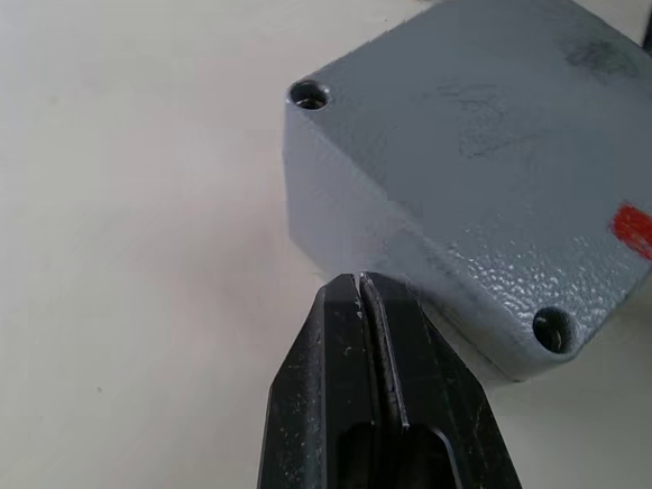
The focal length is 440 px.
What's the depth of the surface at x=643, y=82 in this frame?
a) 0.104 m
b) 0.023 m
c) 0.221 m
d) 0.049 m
a)
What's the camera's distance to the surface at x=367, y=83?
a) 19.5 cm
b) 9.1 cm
b)
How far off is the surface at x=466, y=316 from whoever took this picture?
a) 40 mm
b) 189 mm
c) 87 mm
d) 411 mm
c)
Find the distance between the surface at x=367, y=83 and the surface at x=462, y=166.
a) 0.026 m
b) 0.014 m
a)
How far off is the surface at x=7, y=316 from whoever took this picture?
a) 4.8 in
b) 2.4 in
a)
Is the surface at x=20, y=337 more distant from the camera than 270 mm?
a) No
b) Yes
a)
